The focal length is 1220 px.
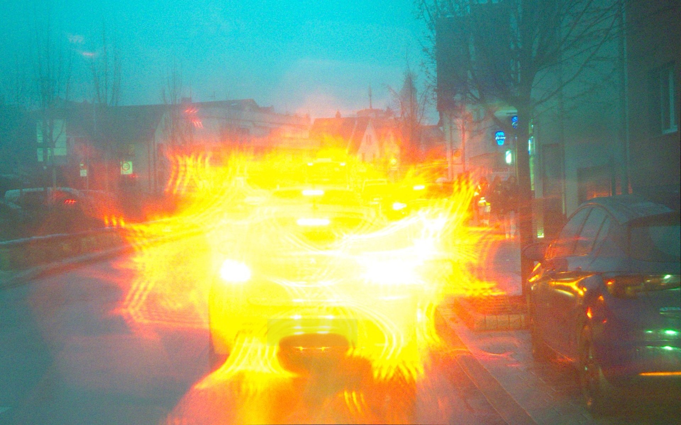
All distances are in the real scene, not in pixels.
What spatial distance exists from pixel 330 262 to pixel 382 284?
43 centimetres

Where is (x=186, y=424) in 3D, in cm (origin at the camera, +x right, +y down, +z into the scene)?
(-108, 152, 859)

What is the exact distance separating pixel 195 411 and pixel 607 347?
3033mm

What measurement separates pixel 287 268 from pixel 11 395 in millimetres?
2326

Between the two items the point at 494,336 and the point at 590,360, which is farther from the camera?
the point at 494,336

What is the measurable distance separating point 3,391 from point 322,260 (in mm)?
2859

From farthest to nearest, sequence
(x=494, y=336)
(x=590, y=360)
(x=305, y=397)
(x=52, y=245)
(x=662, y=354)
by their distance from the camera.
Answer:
(x=52, y=245), (x=494, y=336), (x=305, y=397), (x=590, y=360), (x=662, y=354)

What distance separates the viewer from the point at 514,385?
9759mm

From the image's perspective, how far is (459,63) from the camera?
14.3m

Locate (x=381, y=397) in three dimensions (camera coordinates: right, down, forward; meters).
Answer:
(0.33, 1.44, 9.30)

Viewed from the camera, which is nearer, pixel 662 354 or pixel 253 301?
pixel 662 354

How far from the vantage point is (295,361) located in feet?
30.6

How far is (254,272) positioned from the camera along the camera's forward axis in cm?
953

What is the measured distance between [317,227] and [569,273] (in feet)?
6.74

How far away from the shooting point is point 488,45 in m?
13.2

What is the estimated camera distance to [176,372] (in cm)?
1040

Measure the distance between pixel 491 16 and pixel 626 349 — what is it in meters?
6.76

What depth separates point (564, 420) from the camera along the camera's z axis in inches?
325

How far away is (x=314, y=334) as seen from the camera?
9354mm

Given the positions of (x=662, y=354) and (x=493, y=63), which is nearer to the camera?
(x=662, y=354)

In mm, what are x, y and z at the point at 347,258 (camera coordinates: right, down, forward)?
(69, 390, 9479)

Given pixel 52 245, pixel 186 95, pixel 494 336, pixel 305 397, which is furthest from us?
pixel 186 95

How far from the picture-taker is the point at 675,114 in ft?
70.9
